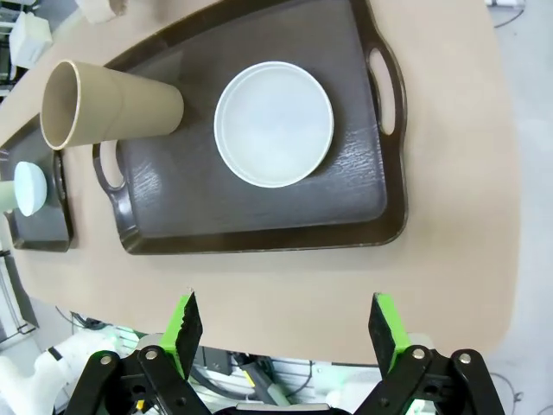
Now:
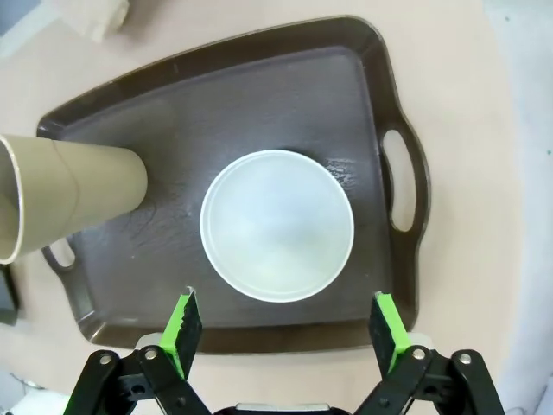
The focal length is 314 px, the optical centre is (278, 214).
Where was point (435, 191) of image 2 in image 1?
[422, 103]
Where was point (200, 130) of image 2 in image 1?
[224, 64]
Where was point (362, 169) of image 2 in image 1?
[353, 85]
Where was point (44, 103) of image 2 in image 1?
[104, 59]
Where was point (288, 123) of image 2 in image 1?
[291, 52]
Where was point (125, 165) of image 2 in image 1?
[165, 92]
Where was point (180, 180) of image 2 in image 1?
[209, 104]
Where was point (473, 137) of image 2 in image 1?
[455, 55]
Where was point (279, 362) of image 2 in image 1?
[287, 269]
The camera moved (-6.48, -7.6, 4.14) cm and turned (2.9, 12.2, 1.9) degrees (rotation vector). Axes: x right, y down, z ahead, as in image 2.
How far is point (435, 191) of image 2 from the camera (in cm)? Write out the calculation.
Same point in image 1: (422, 103)
Lens distortion: too large to triangulate
Depth by eye ~ 25.7 cm
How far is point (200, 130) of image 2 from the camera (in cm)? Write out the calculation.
Same point in image 1: (224, 64)
Lens distortion: too large to triangulate
Depth by eye ~ 27.9 cm
